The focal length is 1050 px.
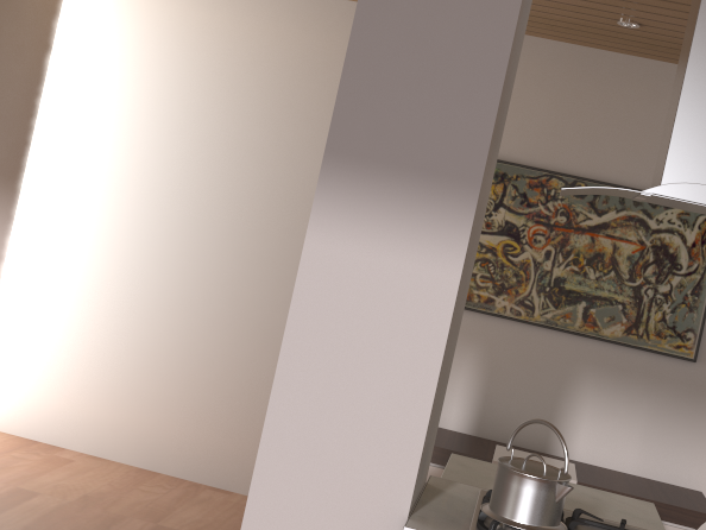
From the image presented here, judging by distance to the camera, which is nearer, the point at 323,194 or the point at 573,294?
the point at 323,194

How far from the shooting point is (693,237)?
207 inches

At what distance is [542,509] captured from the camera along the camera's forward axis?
2.55m

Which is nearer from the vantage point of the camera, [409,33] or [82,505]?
[409,33]

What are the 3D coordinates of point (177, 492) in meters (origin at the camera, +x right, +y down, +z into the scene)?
(-0.89, 1.16, 5.52)

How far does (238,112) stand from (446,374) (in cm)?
320

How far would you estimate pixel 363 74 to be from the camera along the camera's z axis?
8.54 feet

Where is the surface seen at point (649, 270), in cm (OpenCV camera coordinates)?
(151, 3, 531)

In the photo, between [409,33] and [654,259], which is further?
[654,259]

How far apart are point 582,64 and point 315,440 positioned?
3.36 m

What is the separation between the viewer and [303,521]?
2644 mm

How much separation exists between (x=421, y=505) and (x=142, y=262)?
3405mm

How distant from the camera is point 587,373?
5.39 m

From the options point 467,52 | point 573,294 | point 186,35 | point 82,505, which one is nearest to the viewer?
point 467,52

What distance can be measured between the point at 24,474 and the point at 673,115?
3.88 metres

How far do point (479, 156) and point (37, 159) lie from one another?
3.95 m

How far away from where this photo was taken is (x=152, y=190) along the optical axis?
580 cm

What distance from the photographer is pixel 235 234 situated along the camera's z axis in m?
5.72

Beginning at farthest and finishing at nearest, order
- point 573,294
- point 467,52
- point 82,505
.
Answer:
1. point 573,294
2. point 82,505
3. point 467,52

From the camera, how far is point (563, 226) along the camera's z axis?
538 cm

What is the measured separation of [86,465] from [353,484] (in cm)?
340

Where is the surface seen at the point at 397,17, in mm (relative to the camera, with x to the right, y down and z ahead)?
(110, -614, 2586)

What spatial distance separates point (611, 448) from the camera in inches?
211
